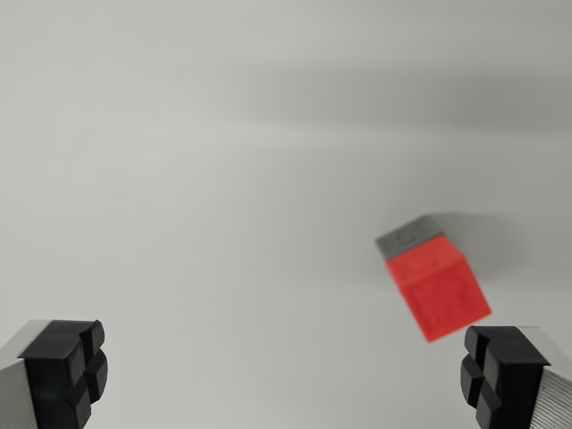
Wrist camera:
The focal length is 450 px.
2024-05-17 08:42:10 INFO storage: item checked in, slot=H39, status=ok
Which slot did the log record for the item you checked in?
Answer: Slot H39
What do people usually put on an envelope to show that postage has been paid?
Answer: A stamp
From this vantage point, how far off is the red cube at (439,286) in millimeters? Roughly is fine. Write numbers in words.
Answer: Three hundred forty-four millimetres
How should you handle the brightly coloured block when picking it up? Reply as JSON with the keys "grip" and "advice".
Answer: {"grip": "two opposite flat sides", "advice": "Turn your jaws to line up with the block's angled sides, close gently, and avoid knocking the piece touching it."}
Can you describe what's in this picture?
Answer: A red block and a grey block sit touching each other at an angle on a plain pale surface, with your black gripper fingers at the lower corners.
